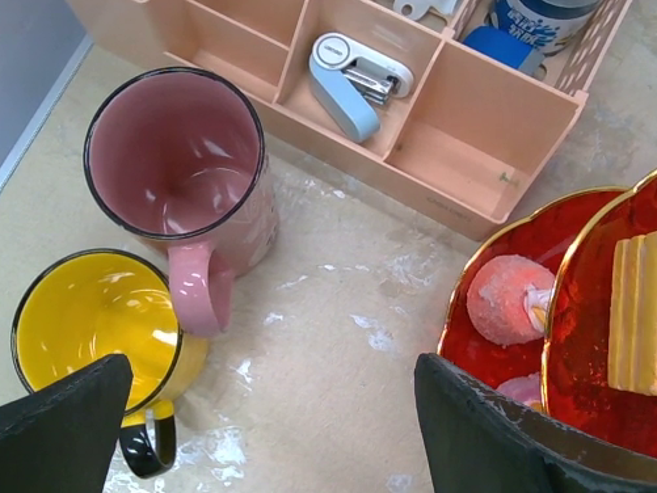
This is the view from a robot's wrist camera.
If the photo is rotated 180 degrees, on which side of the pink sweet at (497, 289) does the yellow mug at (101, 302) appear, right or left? right
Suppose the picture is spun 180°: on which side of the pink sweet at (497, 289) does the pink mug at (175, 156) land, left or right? right
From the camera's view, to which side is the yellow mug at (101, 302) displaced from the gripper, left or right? left
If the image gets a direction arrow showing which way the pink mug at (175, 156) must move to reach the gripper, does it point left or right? right
